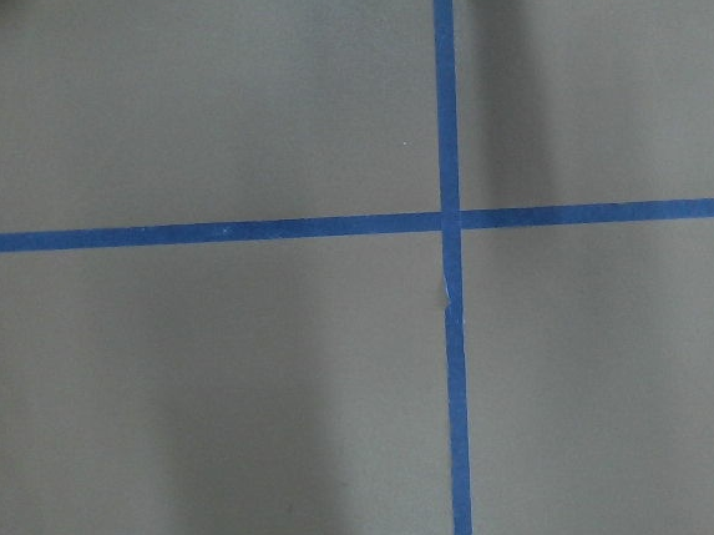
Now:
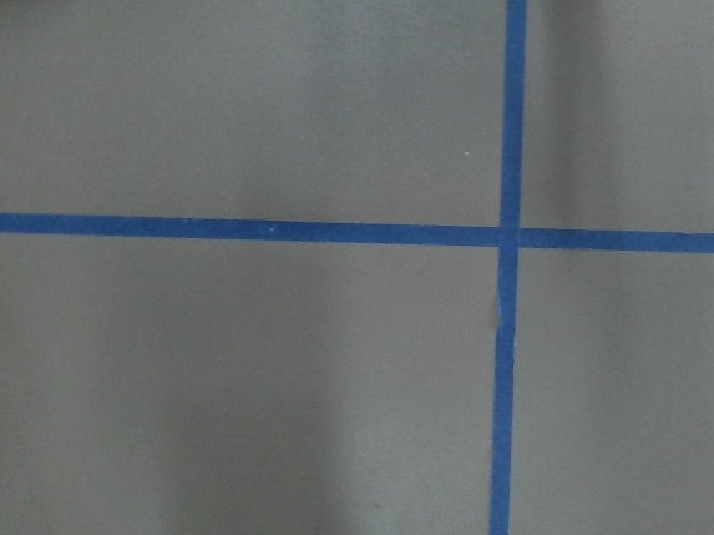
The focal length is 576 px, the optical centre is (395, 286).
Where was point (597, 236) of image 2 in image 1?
[535, 213]
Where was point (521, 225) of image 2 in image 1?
[461, 208]
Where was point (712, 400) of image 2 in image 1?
[656, 362]
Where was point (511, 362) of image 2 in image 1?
[462, 338]
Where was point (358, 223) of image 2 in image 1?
[306, 217]
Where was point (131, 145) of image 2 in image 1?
[87, 159]
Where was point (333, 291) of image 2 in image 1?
[288, 283]
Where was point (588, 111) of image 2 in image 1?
[518, 94]
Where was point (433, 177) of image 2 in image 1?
[374, 168]
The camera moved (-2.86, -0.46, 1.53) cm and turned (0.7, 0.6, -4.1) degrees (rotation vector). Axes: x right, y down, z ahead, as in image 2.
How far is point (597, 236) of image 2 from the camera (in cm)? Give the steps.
Same point in image 1: (535, 213)
Lens distortion: small
Without the rotation = (535, 213) rotated by (-0.7, -0.6, 4.1) degrees = (533, 230)
Parallax in x = 533 - 597 = -64 px
Pixels from centre = 533 - 395 = 138 px
Depth = (focal length * move right - pixels from centre * move ahead) / parallax = (576 * (-2.86) - 138 * 1.53) / (-64) = (-1647.36 - 211.14) / (-64) = -1858.5 / (-64) = 29.0 cm
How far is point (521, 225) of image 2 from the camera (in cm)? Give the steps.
Same point in image 1: (461, 208)
Lens distortion: small
Without the rotation = (461, 208) rotated by (-0.7, -0.6, 4.1) degrees = (460, 220)
Parallax in x = 460 - 521 = -61 px
Pixels from centre = 460 - 395 = 65 px
Depth = (focal length * move right - pixels from centre * move ahead) / parallax = (576 * (-2.86) - 65 * 1.53) / (-61) = (-1647.36 - 99.45) / (-61) = -1746.81 / (-61) = 28.6 cm
